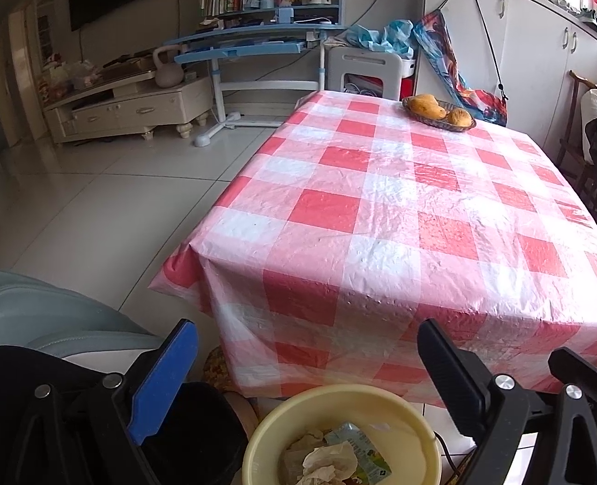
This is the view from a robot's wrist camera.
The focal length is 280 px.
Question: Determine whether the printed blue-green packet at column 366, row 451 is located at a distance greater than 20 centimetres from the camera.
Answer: Yes.

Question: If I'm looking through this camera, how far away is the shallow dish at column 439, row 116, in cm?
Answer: 42.5 centimetres.

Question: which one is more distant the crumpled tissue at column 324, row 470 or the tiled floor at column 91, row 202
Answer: The tiled floor.

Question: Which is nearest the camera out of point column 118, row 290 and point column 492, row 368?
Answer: Point column 492, row 368.

